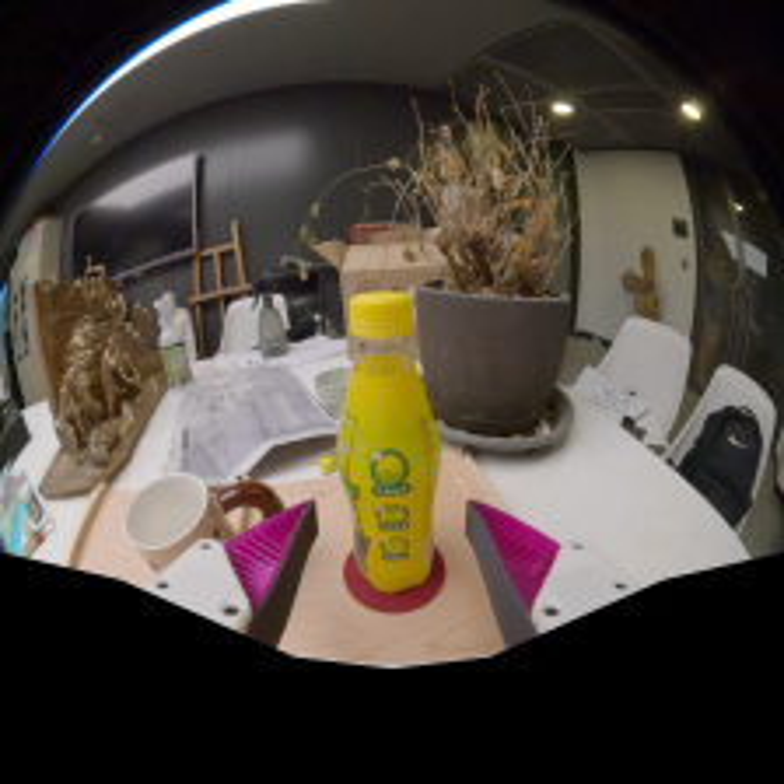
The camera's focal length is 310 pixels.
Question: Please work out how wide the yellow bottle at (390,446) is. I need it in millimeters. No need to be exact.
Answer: 54

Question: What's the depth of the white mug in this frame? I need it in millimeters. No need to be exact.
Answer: 194

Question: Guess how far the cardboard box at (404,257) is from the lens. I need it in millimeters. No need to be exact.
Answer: 634

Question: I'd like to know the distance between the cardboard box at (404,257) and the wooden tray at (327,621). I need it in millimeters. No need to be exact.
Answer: 661

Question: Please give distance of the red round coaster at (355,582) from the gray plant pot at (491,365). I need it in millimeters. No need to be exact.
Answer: 274

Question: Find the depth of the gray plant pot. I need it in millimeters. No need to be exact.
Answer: 346

